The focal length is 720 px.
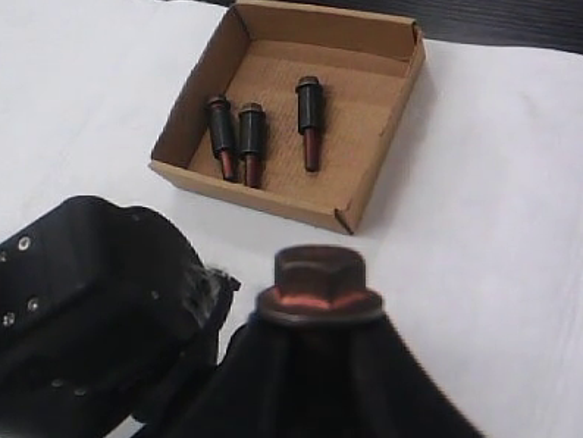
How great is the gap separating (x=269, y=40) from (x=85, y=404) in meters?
0.363

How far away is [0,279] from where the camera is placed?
0.256m

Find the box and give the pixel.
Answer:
(288, 63)

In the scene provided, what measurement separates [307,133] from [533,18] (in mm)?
186

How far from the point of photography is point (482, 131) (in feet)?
1.589

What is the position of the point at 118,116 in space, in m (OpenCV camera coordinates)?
(-0.144, -0.085, 0.600)

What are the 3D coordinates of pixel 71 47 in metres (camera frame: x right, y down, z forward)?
(-0.200, -0.156, 0.655)

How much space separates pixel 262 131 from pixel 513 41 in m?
0.195

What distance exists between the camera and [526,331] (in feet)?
1.389

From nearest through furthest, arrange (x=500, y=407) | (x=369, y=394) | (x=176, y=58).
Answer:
(x=369, y=394)
(x=500, y=407)
(x=176, y=58)

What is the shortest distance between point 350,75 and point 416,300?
185 millimetres

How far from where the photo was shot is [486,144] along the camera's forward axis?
47.9 cm

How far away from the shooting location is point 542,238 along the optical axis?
17.39 inches

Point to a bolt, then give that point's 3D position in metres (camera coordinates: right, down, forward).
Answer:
[319,287], at (0.004, 0.010, 0.108)

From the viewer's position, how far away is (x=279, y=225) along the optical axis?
0.507 m

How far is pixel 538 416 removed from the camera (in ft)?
1.322

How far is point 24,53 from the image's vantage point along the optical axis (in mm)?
672

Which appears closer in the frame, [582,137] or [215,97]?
[582,137]
